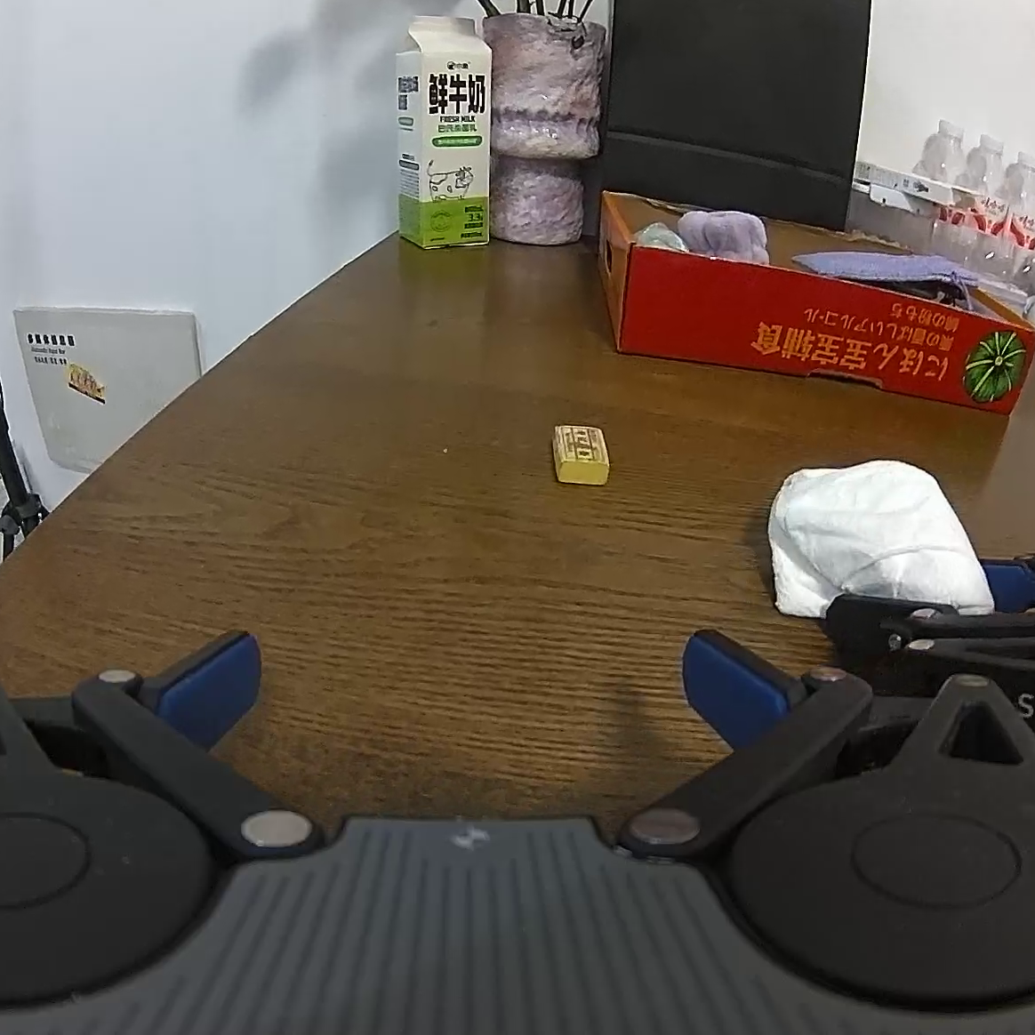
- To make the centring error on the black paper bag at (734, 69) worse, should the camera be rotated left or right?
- left
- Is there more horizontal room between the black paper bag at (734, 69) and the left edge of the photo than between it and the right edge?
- yes
